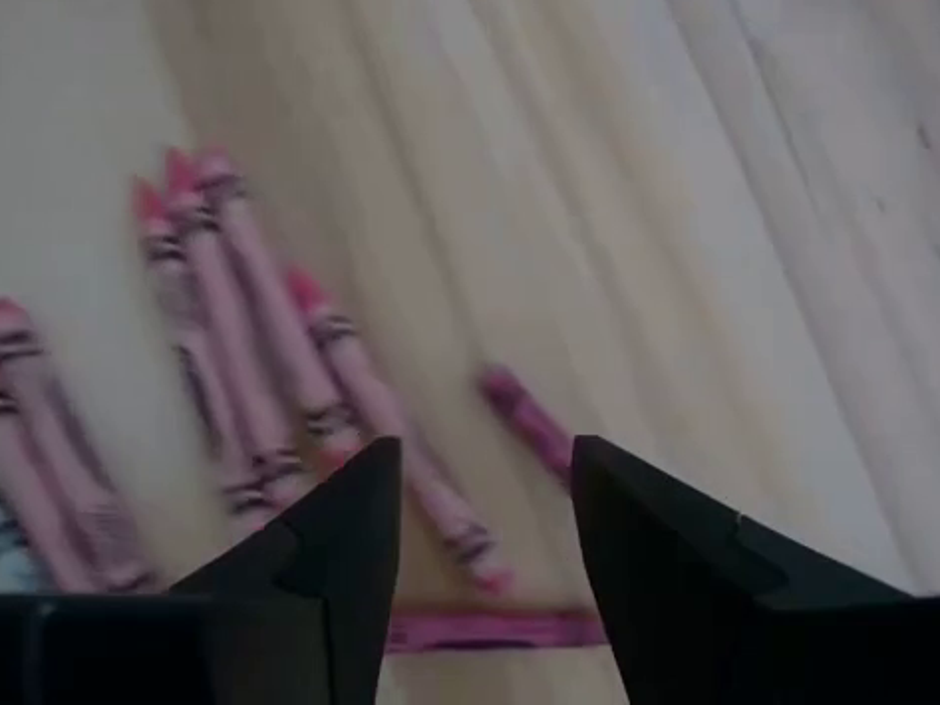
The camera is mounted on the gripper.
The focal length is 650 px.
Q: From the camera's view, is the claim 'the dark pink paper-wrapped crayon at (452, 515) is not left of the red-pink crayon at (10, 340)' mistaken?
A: No
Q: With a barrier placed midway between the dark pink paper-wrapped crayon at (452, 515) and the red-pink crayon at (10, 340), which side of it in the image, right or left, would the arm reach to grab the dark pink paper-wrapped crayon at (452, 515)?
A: Right
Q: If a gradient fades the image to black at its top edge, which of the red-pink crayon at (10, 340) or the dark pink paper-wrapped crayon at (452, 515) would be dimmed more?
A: The red-pink crayon
